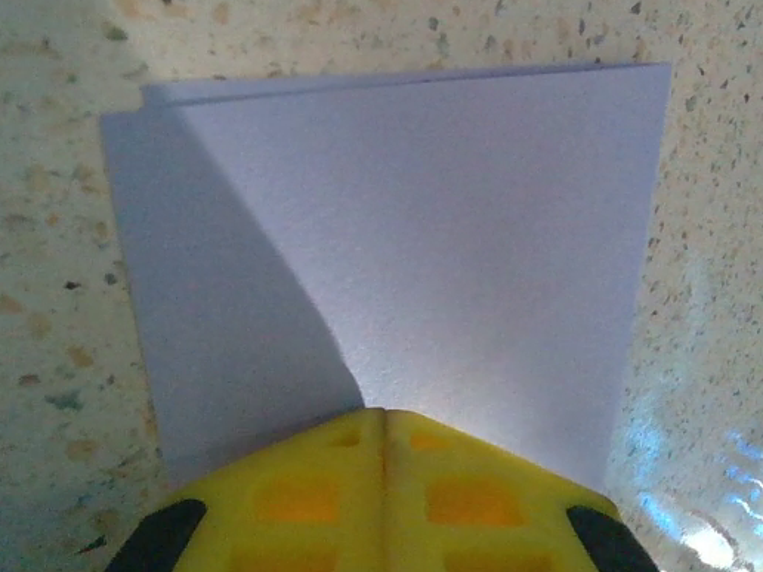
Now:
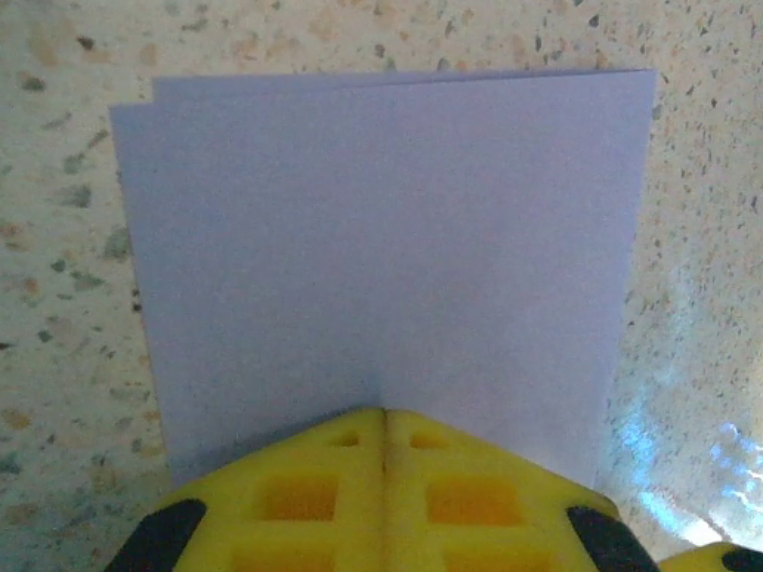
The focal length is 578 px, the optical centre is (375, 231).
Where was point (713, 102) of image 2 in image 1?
[746, 97]
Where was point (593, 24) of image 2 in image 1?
[635, 11]
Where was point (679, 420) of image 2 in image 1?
[695, 415]
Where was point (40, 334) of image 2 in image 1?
[107, 277]
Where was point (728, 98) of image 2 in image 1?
[761, 94]
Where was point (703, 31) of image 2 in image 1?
[740, 25]
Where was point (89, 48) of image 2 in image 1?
[168, 2]
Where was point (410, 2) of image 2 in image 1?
out of view
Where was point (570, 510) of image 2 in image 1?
on the gripper
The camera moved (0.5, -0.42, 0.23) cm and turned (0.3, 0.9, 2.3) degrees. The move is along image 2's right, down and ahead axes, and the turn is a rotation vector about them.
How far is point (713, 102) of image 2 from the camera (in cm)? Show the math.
In image 1: (746, 97)
Lens distortion: small
Without the rotation = (746, 97) rotated by (-0.3, -0.9, -2.3) degrees = (727, 87)
Parallax in y = 87 - 102 = -15 px
Pixels from centre = 87 - 231 = -144 px
Depth = (focal length * move down - pixels from centre * move ahead) / parallax = (578 * (-0.42) - (-144) * 0.23) / (-15) = (-242.76 - (-33.12)) / (-15) = -209.64 / (-15) = 14.0 cm
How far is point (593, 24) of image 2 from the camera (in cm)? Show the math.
In image 1: (635, 11)
Lens distortion: small
Without the rotation = (635, 11) rotated by (-0.3, -0.9, -2.3) degrees = (615, 6)
Parallax in x = 615 - 593 = 22 px
Pixels from centre = 615 - 375 = 240 px
Depth = (focal length * move right - pixels from centre * move ahead) / parallax = (578 * 0.5 - 240 * 0.23) / 22 = (289 - 55.2) / 22 = 233.8 / 22 = 10.6 cm
